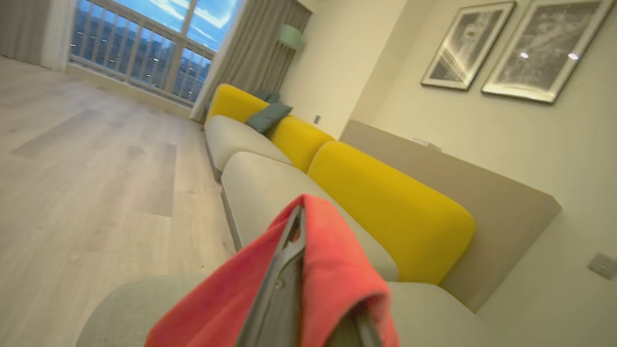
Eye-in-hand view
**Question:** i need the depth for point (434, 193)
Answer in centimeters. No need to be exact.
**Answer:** 113 cm

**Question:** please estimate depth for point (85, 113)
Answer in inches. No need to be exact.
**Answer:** 77 in

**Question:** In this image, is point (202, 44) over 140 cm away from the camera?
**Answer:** yes

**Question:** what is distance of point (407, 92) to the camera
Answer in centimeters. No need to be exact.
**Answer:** 222 cm

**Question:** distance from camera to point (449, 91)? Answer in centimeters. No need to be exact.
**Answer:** 188 cm

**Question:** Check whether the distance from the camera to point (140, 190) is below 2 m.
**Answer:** yes

